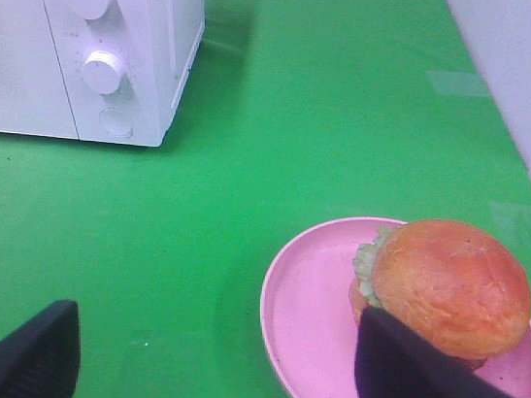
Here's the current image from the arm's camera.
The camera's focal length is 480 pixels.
Operator: Along the viewing direction, how far away is the round pink plate at 311,316? Tell me briefly.
Robot: That's 398 millimetres.
Operator: Sideways adjustment for the round pink plate at 311,316? Tell me briefly.
Robot: For the round pink plate at 311,316: 76 millimetres right.
